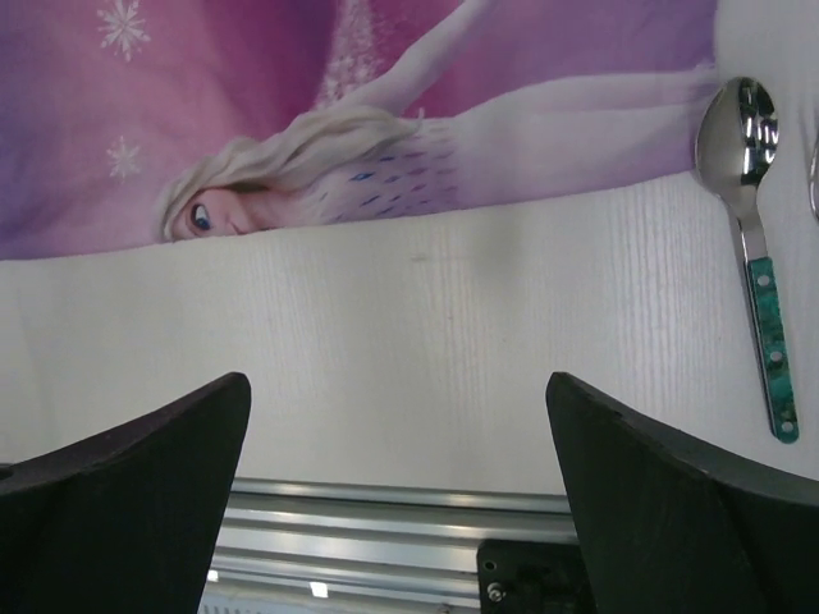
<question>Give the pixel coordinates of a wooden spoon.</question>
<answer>not in the image</answer>
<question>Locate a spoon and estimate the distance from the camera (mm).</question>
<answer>(768, 333), 287 millimeters</answer>
